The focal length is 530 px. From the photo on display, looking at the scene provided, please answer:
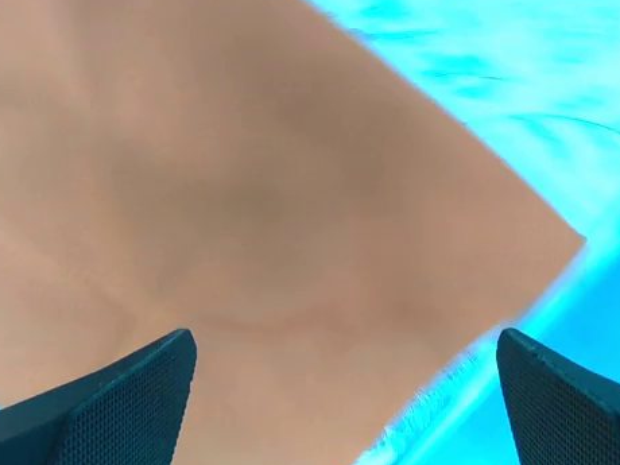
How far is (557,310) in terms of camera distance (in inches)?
9.99

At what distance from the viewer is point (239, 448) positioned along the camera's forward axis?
0.269m

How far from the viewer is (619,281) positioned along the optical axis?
0.245m

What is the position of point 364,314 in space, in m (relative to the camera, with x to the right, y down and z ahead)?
(0.026, 0.038, 0.245)

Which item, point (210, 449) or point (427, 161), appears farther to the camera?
point (210, 449)

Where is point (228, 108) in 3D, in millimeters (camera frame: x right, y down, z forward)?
(-30, -46, 205)

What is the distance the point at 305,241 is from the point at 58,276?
0.337ft

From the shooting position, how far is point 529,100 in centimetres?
21.2

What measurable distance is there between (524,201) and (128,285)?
17.5 cm

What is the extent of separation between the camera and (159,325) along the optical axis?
23.8 cm

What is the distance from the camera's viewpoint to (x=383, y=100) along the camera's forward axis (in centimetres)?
20.8

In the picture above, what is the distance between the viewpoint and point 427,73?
0.674 ft

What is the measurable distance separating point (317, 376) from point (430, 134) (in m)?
0.126

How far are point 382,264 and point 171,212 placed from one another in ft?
0.301

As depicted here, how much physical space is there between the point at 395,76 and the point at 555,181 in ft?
0.283

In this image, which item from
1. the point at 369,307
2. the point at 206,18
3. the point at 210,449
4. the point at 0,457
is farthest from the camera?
the point at 210,449

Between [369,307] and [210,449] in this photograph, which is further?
[210,449]

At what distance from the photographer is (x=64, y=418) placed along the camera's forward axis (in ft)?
0.278

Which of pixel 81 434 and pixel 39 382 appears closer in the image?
pixel 81 434

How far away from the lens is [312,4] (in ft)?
0.635

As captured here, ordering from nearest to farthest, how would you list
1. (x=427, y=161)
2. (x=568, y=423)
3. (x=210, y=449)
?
1. (x=568, y=423)
2. (x=427, y=161)
3. (x=210, y=449)

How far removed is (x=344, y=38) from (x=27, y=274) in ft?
0.516

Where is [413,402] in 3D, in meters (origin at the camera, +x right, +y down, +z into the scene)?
(0.054, 0.089, 0.268)
